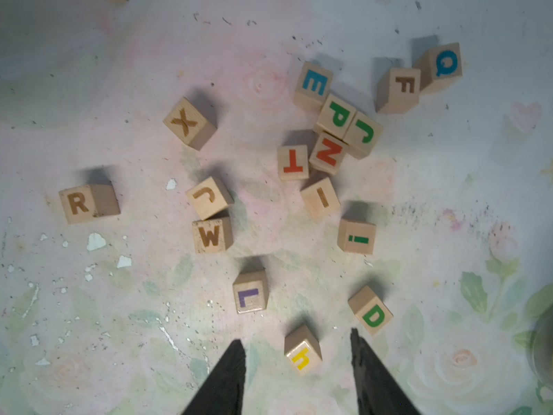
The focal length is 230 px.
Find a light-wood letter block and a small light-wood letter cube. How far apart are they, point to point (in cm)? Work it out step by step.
Light-wood letter block: at (371, 312), depth ≈ 23.8 cm
Small light-wood letter cube: at (209, 197), depth ≈ 22.5 cm
Difference across the image ≈ 19.3 cm
Depth difference = 23.8 - 22.5 = 1.3 cm
Distance = √(difference across the image² + depth difference²) = √(19.3² + 1.3²) = 19.3 cm
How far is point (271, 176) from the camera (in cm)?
25.4
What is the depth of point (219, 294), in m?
0.26
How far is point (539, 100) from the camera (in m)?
0.26
